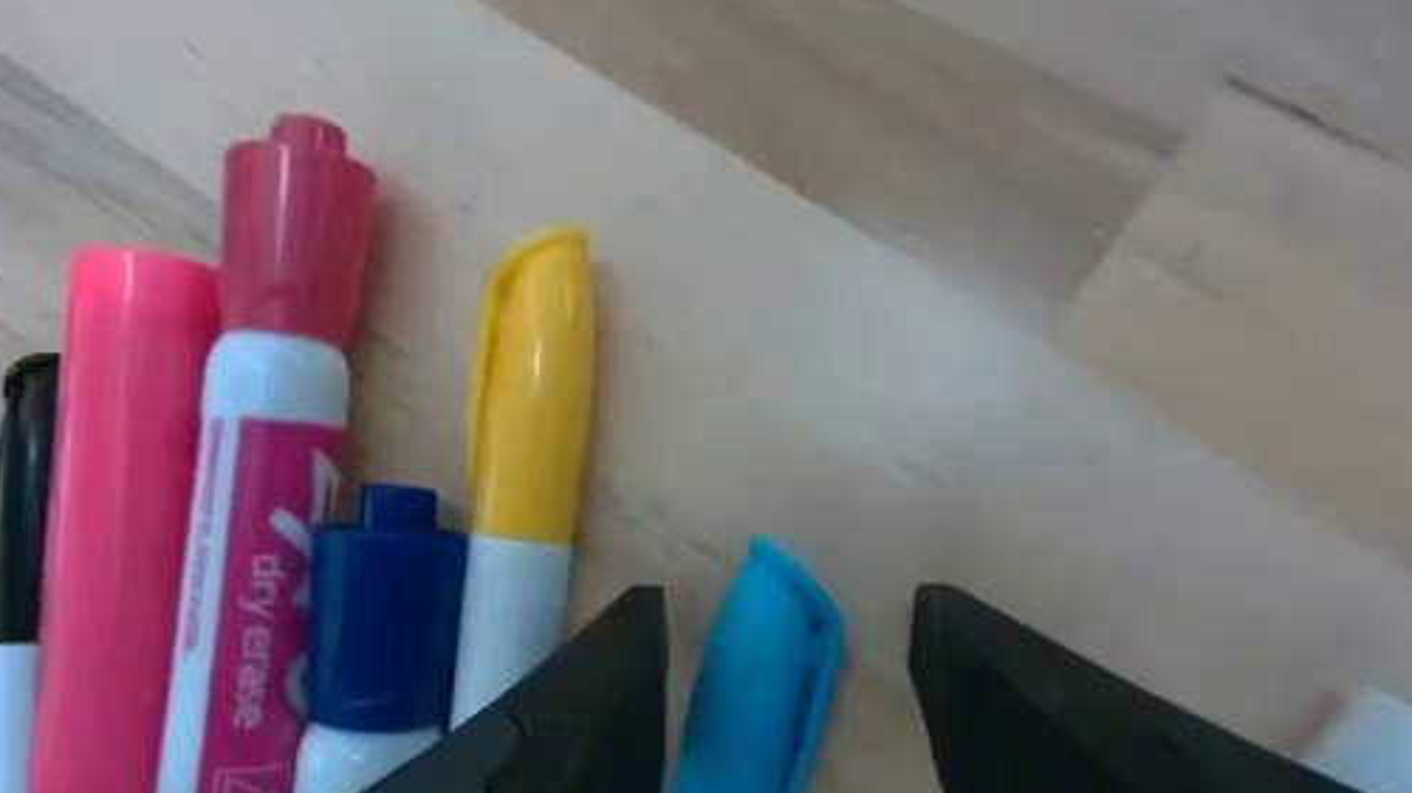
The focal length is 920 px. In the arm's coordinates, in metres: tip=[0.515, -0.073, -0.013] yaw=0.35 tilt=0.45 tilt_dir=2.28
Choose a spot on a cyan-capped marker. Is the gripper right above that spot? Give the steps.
Cyan-capped marker: at (746, 695)
Where the gripper would land: (796, 613)
Gap right in the image: about -0.005 m
Gap up in the image: about -0.009 m
Image right, in the arm's axes = (cos(yaw), sin(yaw)) = (cos(0.35), sin(0.35)) = (0.939, 0.343)
Image up, in the arm's axes = (-sin(yaw), cos(yaw)) = (-0.343, 0.939)
Move = gap right * image right + gap up * image up = -0.005 * (0.939, 0.343) + (-0.009) * (-0.343, 0.939) = (-0.002, -0.010) m
New position = tip + move = (0.515, -0.073) + (-0.002, -0.010) = (0.513, -0.083) m
Length of the move = sqrt((-0.002)^2 + (-0.010)^2) = 0.010 m
Lined up (within 0.02 m)? 0.010 < 0.02, so yes
